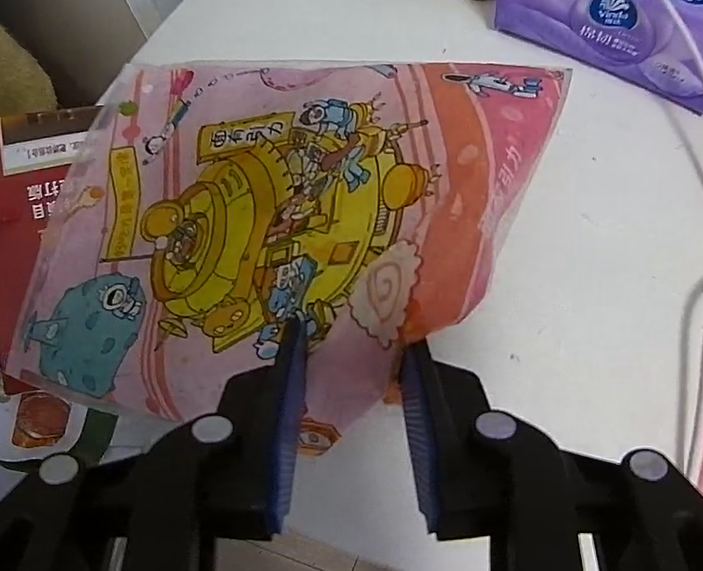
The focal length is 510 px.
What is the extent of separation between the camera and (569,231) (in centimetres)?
20.7

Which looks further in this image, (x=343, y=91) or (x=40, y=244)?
(x=40, y=244)

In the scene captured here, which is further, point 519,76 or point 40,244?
point 40,244

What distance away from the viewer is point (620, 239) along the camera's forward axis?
201 millimetres

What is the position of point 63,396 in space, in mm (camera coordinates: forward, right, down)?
(162, -104, 44)

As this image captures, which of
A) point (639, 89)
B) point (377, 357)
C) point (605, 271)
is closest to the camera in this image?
point (377, 357)

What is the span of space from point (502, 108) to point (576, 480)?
0.10 m

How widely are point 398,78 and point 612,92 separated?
0.15 metres

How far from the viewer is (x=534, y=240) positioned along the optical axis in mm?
208

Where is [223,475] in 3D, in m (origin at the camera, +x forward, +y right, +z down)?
(0.074, -0.020, 0.030)

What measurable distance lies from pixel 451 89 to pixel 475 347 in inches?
3.92

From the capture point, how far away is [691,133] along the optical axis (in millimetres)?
214

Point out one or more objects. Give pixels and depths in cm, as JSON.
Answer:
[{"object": "pink cartoon-printed plastic bag", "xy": [273, 209], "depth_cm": 15.6}]

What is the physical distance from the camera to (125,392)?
0.496 ft

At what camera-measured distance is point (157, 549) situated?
2.15 inches

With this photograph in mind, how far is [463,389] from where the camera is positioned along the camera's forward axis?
0.09 metres

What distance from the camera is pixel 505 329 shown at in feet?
0.64

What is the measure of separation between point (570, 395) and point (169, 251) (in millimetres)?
157
